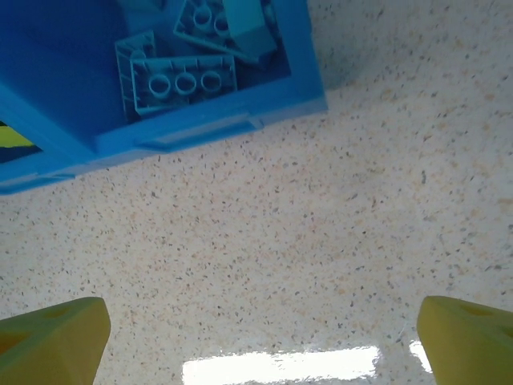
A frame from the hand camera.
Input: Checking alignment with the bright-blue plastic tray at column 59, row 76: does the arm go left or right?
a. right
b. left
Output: b.
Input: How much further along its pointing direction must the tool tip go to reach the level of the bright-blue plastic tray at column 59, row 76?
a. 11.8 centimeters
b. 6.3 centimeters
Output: a.
